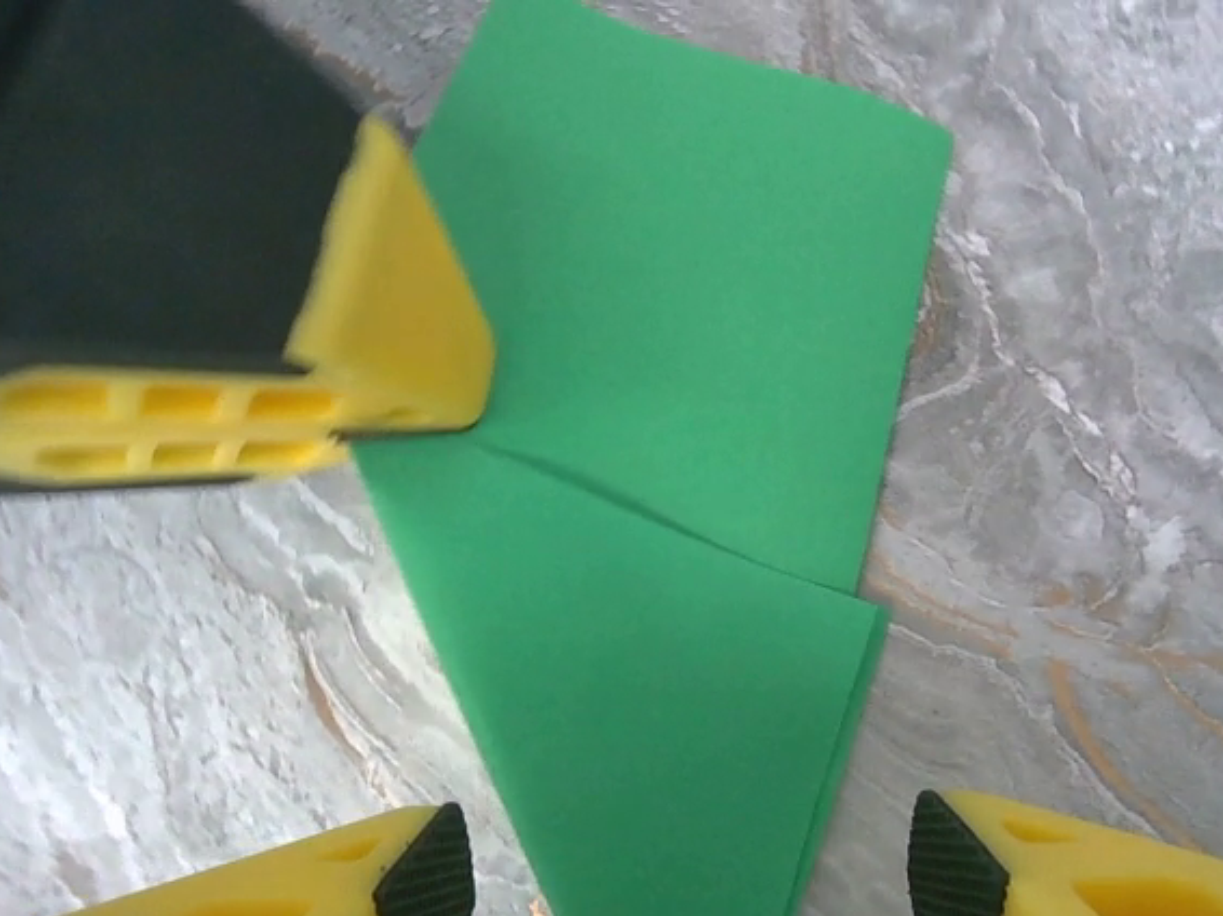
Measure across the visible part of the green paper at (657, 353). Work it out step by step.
Actual size ≈ 16.1 cm
Edges: (547, 894), (718, 56)
Size in the image = √((718 - 547)² + (894 - 56)²) = 855 px
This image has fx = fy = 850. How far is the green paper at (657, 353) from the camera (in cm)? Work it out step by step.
Distance from the camera = focal length × actual size / size in the image = 850 × 16.1 / 855 = 16.0 cm
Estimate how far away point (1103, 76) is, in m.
0.166
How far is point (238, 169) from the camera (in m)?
0.093
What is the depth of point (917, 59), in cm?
17.6
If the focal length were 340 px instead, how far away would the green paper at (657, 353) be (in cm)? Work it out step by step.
Distance from the camera = focal length × actual size / size in the image = 340 × 16.1 / 855 = 6.4 cm
